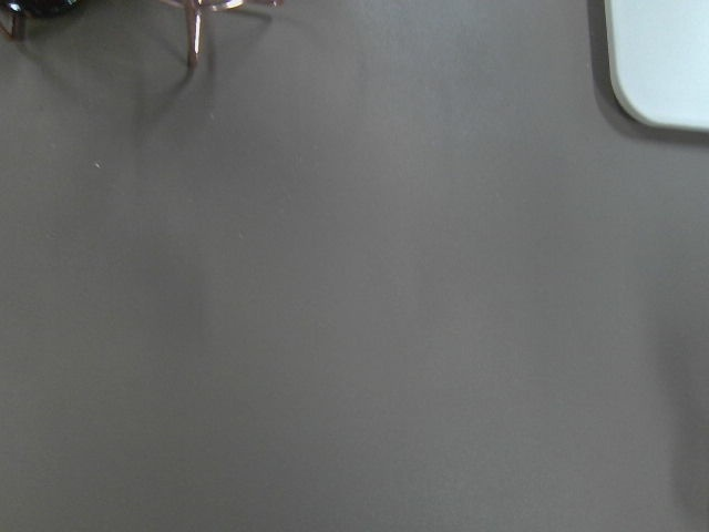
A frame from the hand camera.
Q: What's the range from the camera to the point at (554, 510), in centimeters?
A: 31.2 centimeters
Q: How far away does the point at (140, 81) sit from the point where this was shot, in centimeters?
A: 27.3 centimeters
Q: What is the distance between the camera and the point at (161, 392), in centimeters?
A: 26.0 centimeters
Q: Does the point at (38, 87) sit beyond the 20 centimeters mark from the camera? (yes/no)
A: yes
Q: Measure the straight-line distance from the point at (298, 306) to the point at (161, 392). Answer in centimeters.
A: 8.2 centimeters
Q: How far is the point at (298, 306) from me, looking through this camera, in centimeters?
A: 28.3 centimeters
